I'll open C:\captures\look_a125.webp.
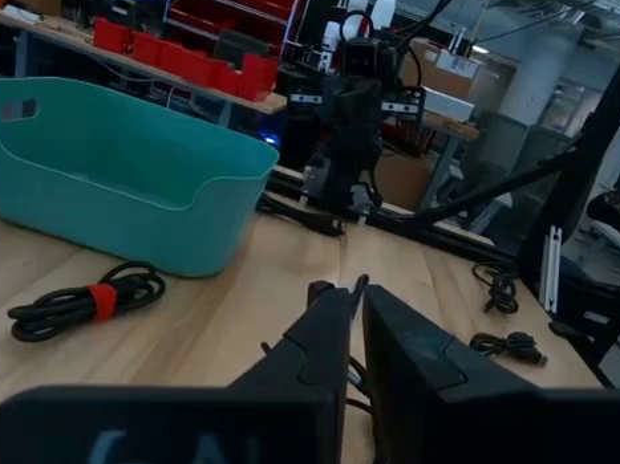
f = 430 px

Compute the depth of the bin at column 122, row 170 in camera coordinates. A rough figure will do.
Around 0.6 m.

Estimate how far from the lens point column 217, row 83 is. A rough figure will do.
Around 2.0 m.

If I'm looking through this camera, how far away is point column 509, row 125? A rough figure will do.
Around 2.5 m.

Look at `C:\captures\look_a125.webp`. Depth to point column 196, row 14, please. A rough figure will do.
Around 3.4 m.

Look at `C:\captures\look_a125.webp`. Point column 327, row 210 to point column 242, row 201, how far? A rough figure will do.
Around 0.4 m.

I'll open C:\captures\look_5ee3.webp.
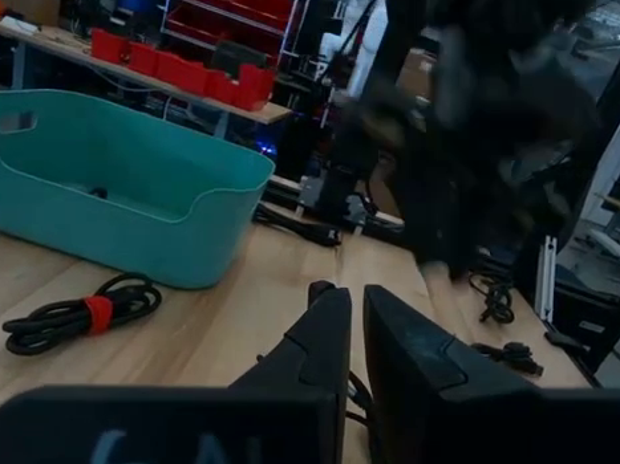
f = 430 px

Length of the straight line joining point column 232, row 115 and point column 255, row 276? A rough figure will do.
Around 1.7 m.

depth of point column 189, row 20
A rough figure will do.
Around 3.4 m.

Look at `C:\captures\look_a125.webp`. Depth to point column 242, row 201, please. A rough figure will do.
Around 0.4 m.

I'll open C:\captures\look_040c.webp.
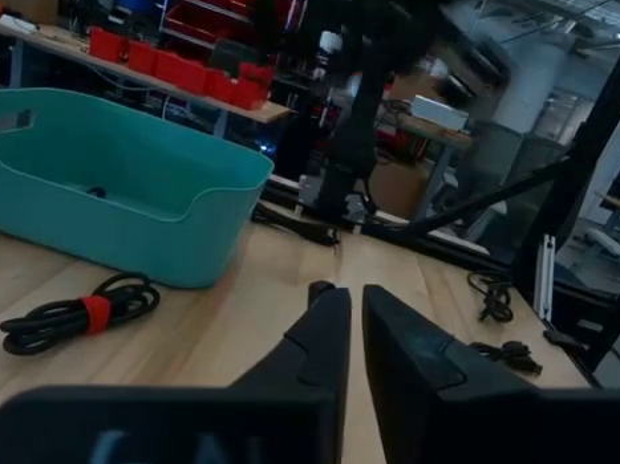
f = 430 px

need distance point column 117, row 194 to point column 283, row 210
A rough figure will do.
Around 0.3 m.

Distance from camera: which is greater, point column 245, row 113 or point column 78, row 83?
Point column 78, row 83.

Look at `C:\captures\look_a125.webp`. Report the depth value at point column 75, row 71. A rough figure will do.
Around 2.9 m.

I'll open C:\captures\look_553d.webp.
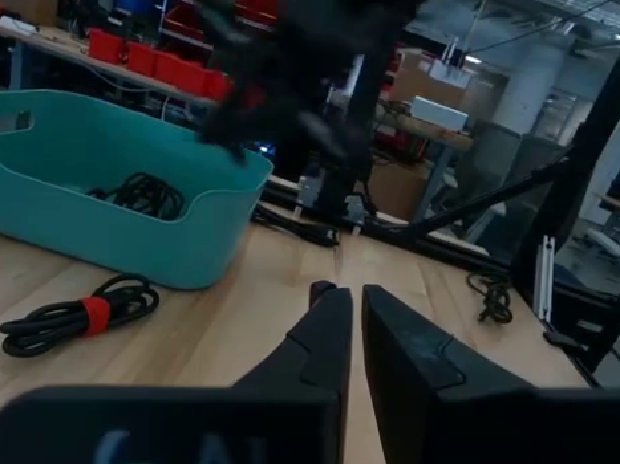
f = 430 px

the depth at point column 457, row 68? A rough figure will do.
Around 2.2 m.

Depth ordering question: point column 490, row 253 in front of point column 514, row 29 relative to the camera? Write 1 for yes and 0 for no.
1

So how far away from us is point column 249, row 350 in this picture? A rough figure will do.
Around 0.4 m.

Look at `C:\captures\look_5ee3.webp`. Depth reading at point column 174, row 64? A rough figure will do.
Around 2.0 m.

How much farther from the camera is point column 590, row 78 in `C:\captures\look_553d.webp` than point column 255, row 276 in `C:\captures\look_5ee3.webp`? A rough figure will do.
3.8 m.

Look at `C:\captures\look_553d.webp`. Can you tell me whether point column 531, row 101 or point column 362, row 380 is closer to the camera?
Point column 362, row 380.

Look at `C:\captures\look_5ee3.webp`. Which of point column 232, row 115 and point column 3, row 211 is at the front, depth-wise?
Point column 3, row 211.

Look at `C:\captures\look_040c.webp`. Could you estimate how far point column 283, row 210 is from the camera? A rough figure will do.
Around 0.7 m.

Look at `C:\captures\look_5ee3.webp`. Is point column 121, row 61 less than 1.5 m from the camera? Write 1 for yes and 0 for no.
0

